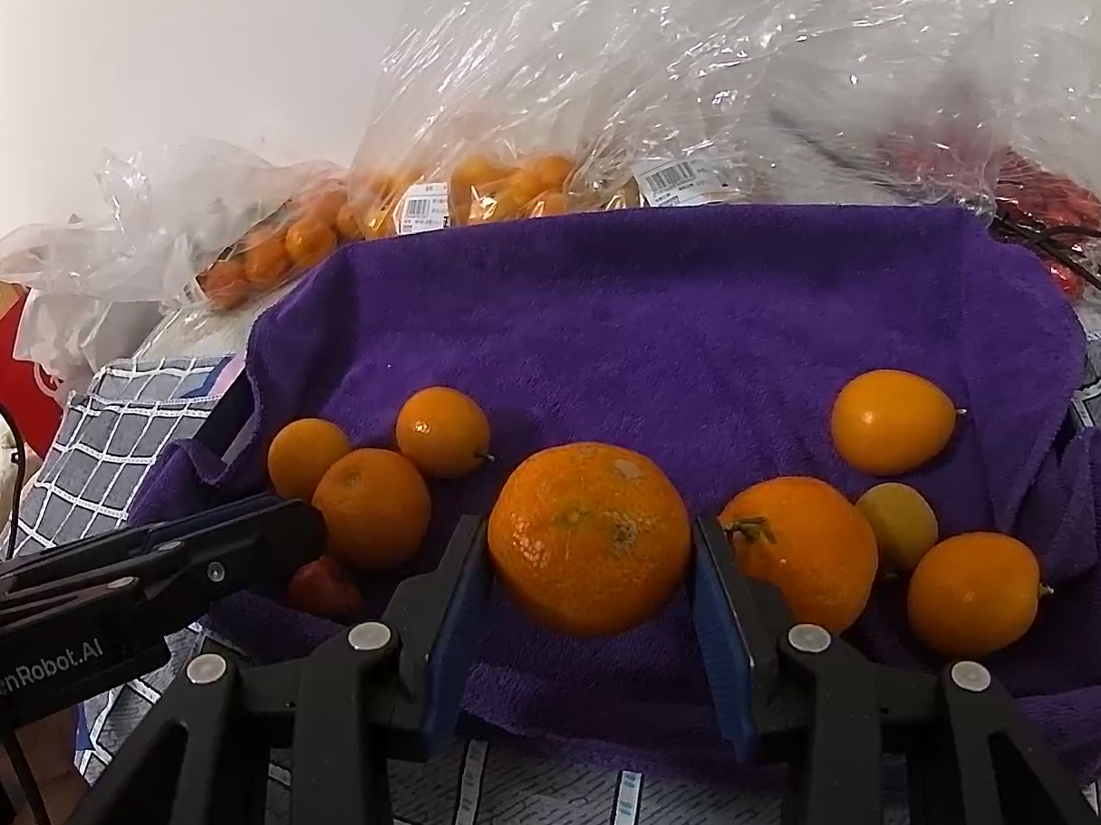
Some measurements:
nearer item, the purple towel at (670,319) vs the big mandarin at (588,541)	big mandarin
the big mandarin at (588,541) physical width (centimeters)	4.1
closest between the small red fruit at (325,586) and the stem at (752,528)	stem
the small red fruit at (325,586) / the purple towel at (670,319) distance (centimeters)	16.7
